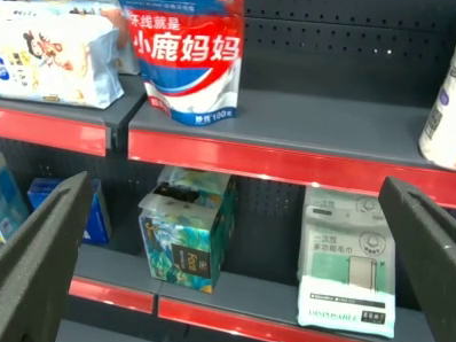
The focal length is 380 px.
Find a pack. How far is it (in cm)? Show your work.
Position in the image: (186, 24)
Endpoints: (139, 58), (241, 58)
Size in the image = 241 − 139 = 102 px
Physical size ≈ 12.5 cm
Depth = focal length × physical size ÷ size in the image = 380 × 12.5 ÷ 102 = 46.6 cm
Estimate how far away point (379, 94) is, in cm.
55.7
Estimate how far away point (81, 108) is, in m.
0.509
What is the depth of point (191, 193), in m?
0.681
